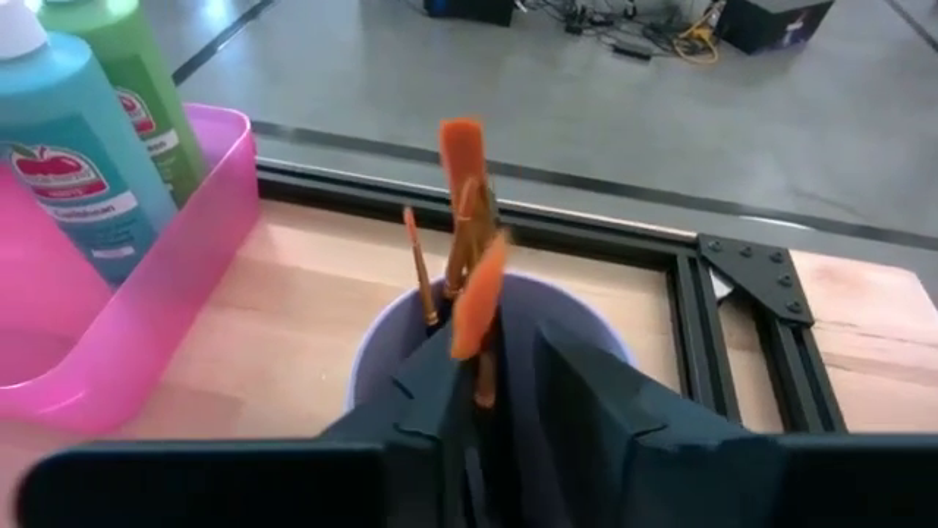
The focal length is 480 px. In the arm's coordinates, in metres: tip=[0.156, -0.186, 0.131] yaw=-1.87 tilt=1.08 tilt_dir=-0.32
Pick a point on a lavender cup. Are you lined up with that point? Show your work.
Lavender cup: at (384, 349)
Where the gripper would land, going straight down: (480, 508)
Error right in the image ~ -0.032 m
Error up in the image ~ 0.009 m
Image right, in the arm's axes = (cos(yaw), sin(yaw)) = (cos(-1.87), sin(-1.87)) = (-0.295, -0.956)
Image up, in the arm's axes = (-sin(yaw), cos(yaw)) = (0.956, -0.295)
Move = error right * image right + error up * image up = -0.032 * (-0.295, -0.956) + 0.009 * (0.956, -0.295) = (0.018, 0.028) m
New position = tip + move = (0.156, -0.186) + (0.018, 0.028) = (0.174, -0.158) m
Length of the move = sqrt(0.018**2 + 0.028**2) = 0.033 m
Lined up (within 0.02 m)? 0.033 >= 0.02, so no
